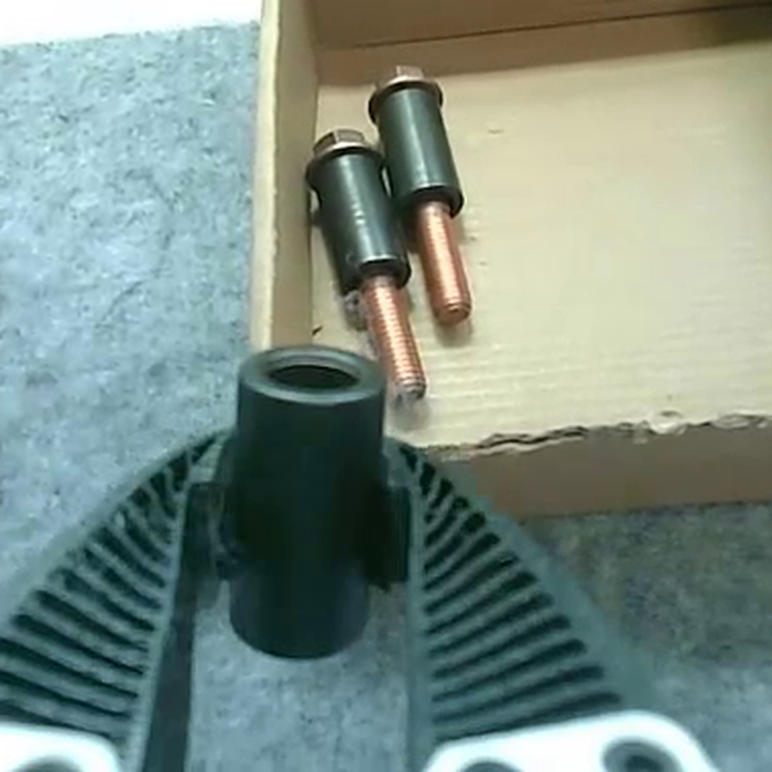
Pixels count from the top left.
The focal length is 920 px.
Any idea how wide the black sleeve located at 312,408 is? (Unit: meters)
The black sleeve located at 312,408: about 0.022 meters.
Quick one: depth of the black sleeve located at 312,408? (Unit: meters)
Estimated at 0.108 meters.
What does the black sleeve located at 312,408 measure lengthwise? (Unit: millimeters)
It measures roughly 40 millimeters.
